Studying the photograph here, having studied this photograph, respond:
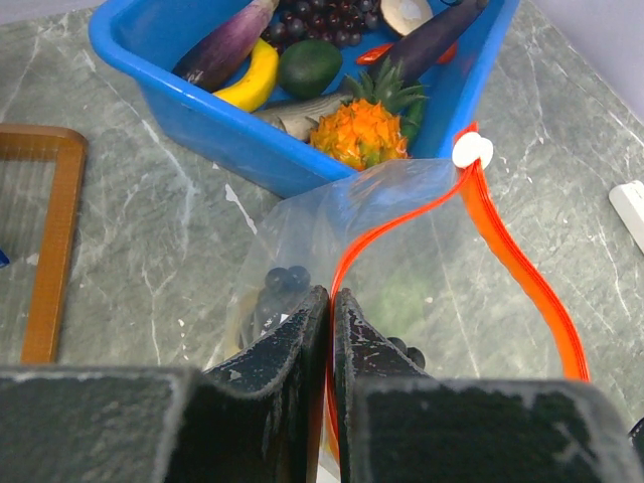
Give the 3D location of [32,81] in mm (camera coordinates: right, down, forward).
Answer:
(-294, -163, 458)

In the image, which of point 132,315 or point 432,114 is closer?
point 132,315

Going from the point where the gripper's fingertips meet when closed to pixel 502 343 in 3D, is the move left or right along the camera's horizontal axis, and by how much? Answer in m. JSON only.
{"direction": "right", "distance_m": 0.183}

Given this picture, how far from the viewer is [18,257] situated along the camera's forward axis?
1.252 feet

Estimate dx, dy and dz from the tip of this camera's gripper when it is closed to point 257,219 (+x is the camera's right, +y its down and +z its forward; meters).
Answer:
(-0.068, -0.040, 0.292)

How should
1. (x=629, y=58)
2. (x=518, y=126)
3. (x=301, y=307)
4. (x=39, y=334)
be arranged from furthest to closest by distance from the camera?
(x=629, y=58) > (x=518, y=126) > (x=39, y=334) > (x=301, y=307)

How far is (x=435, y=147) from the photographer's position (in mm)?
384

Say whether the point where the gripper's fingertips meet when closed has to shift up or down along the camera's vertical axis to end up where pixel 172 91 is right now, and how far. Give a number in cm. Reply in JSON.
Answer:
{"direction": "up", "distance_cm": 13.2}

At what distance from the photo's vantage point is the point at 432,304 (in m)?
0.439

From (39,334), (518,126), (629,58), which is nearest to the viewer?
(39,334)

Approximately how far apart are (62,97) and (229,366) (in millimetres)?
480

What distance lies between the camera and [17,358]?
0.349 metres

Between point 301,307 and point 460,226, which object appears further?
point 460,226

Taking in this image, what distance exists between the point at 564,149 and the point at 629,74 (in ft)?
0.792

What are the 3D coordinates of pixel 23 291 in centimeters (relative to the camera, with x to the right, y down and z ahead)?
(-24.6, 4.1, 37.1)

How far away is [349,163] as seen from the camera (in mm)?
369

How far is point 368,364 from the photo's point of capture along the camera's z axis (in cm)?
8.1

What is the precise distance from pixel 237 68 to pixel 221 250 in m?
0.197

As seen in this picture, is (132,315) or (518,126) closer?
(132,315)

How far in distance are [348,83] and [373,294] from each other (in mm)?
247

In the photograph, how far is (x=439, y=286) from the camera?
44.9cm

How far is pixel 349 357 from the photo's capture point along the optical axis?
0.085 m

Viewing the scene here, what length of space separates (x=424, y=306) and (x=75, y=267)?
1.065 ft

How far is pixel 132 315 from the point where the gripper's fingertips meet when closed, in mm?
289

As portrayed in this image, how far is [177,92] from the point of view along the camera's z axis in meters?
0.334

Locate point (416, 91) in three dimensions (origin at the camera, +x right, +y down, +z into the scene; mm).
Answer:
(106, -168, 480)

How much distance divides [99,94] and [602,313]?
601mm
